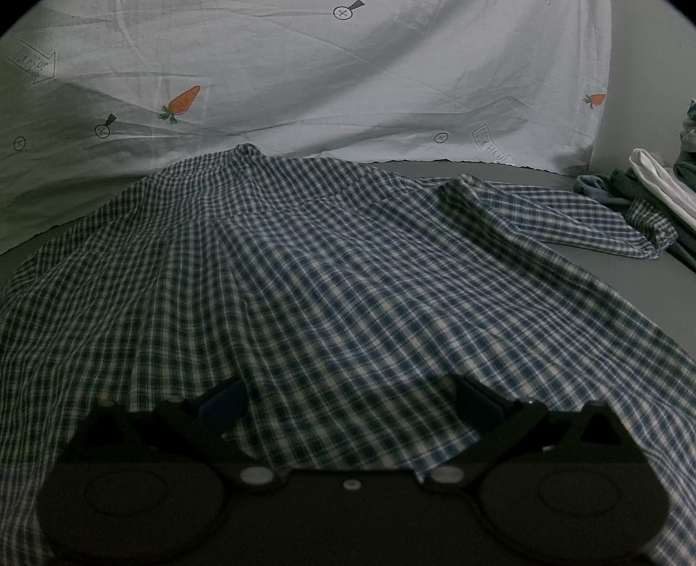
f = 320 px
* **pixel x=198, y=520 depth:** 4.0 centimeters
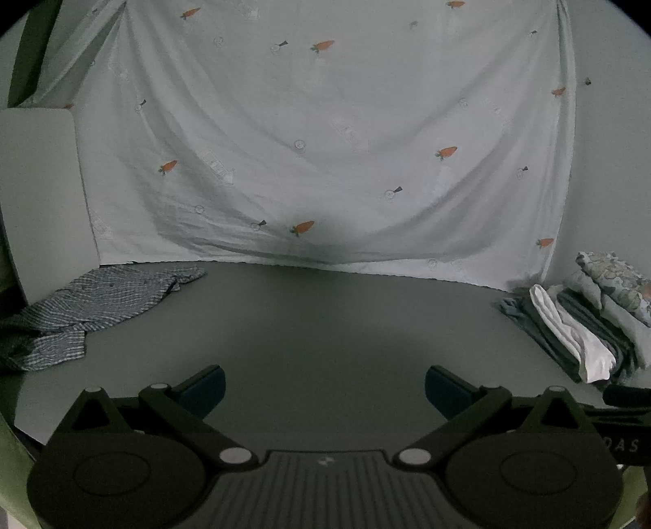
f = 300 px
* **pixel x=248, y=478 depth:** 5.2 centimeters
